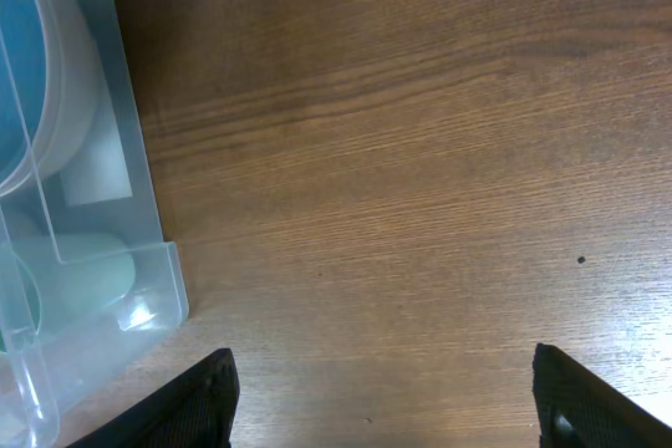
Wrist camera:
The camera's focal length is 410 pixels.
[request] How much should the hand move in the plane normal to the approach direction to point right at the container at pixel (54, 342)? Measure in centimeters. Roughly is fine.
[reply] Left by 18 centimeters, down by 8 centimeters.
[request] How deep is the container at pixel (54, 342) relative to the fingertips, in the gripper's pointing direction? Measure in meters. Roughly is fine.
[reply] About 0.10 meters.
